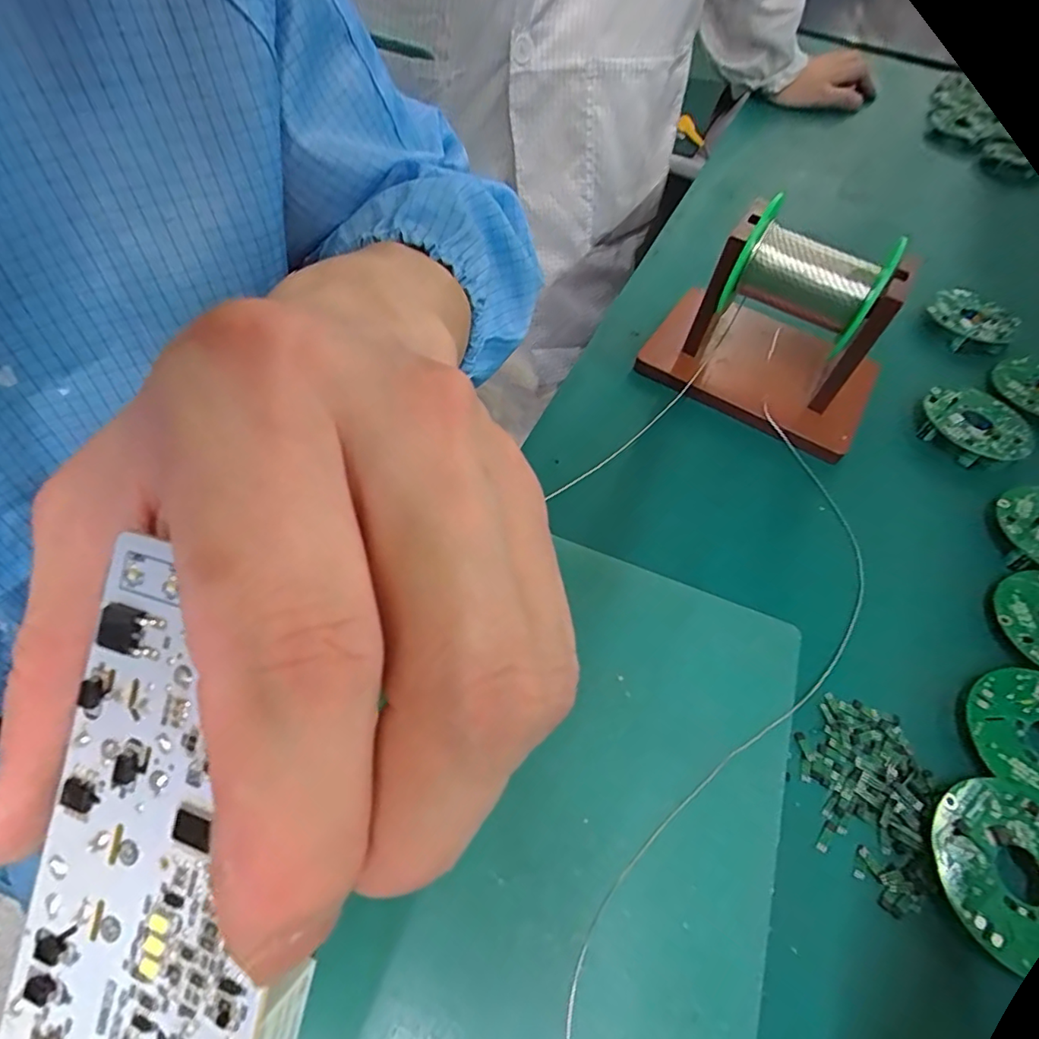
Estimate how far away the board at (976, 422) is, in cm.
35.9
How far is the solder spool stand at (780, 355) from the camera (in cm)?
34.0
